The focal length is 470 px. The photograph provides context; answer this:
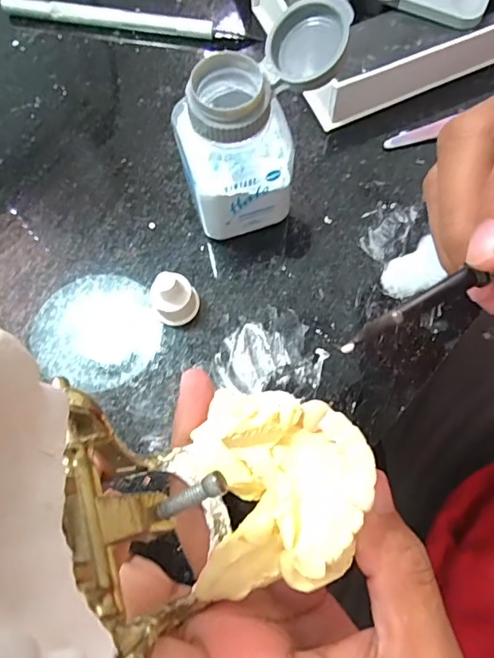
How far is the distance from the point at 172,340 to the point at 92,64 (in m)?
0.159

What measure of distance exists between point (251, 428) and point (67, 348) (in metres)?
0.105

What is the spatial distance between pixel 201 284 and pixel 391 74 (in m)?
0.130

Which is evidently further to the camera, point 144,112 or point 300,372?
point 144,112

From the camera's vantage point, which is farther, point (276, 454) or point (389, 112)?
point (389, 112)

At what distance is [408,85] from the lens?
0.757 feet

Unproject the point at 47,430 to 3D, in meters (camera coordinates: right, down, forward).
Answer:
(-0.041, 0.021, 0.098)

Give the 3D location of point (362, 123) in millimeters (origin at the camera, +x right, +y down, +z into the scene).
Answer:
(57, -102, 237)

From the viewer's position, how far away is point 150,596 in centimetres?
14.3

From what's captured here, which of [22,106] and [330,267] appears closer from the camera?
[330,267]

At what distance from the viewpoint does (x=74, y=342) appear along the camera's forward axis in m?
0.208

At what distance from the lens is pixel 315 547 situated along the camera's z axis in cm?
12.6

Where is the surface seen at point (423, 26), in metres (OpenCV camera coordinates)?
(0.082, -0.141, 0.223)

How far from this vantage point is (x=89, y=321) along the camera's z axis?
0.211 meters

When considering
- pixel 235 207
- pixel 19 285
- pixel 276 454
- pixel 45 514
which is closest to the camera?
pixel 45 514

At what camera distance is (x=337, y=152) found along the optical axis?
0.233 metres

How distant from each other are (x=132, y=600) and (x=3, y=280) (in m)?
0.151

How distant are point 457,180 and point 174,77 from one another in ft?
0.566

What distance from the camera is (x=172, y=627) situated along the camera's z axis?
0.443 feet

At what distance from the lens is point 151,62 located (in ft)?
0.830

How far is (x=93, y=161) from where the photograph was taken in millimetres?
235

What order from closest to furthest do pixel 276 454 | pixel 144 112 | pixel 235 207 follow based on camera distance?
pixel 276 454, pixel 235 207, pixel 144 112

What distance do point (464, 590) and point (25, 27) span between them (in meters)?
0.442
